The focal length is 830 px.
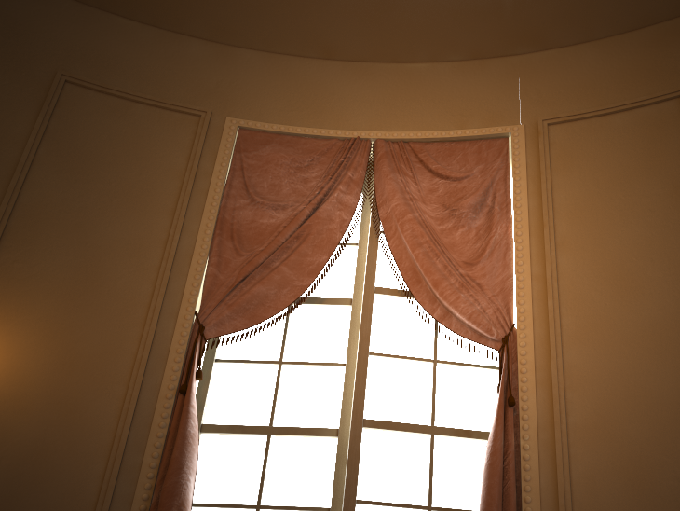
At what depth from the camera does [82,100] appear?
3911 millimetres

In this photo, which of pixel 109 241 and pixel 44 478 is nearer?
pixel 44 478

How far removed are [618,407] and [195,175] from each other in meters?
2.09

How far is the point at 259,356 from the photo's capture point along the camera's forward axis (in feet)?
11.8

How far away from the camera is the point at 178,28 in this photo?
4278 millimetres

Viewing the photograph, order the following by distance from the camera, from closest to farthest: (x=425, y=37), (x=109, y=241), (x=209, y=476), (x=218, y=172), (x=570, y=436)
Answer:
(x=570, y=436)
(x=209, y=476)
(x=109, y=241)
(x=218, y=172)
(x=425, y=37)

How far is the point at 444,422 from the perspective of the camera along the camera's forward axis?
328 cm

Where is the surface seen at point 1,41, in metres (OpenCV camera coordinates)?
(-1.51, -0.96, 3.91)

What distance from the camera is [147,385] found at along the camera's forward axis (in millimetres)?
3233

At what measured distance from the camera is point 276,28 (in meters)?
4.20

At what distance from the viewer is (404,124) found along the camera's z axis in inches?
159

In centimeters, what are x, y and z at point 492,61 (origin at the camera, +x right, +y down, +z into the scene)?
(78, -99, 418)

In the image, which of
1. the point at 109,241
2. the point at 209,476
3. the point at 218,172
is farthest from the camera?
the point at 218,172

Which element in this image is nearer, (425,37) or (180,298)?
(180,298)

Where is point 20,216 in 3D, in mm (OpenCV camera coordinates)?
(-1283, -156, 3505)

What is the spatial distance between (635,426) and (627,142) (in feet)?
4.44

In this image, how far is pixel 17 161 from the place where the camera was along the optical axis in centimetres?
363

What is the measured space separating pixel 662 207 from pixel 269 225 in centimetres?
168

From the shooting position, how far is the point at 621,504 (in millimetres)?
2722

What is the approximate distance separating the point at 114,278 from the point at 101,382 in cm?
46

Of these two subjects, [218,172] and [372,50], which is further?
[372,50]

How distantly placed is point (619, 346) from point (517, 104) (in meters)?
1.42

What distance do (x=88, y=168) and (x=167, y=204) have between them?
14.5 inches
